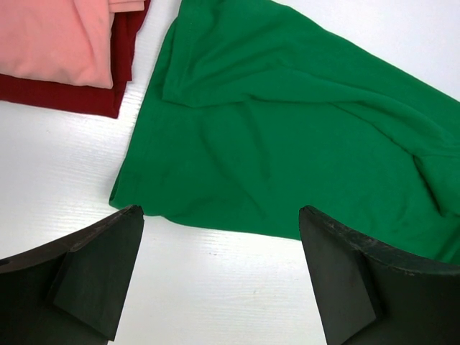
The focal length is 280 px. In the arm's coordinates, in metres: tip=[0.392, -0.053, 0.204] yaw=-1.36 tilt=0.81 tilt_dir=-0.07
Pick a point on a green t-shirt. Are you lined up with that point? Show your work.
Green t-shirt: pixel (270, 118)
Going straight down, the gripper lands at: (183, 172)
Gap right in the picture: about 0.106 m
Gap up in the picture: about 0.062 m
Picture right, in the arm's axes = (cos(yaw), sin(yaw)) = (cos(-1.36), sin(-1.36)) = (0.209, -0.978)
Picture up, in the arm's axes = (-sin(yaw), cos(yaw)) = (0.978, 0.209)
Move = gap right * picture right + gap up * picture up = 0.106 * (0.209, -0.978) + 0.062 * (0.978, 0.209) = (0.083, -0.091) m
Goal = tip + move = (0.392, -0.053) + (0.083, -0.091) = (0.475, -0.144) m
Length of the move = sqrt(0.083^2 + (-0.091)^2) = 0.123 m
Lined up (within 0.02 m)? 0.123 >= 0.02, so no
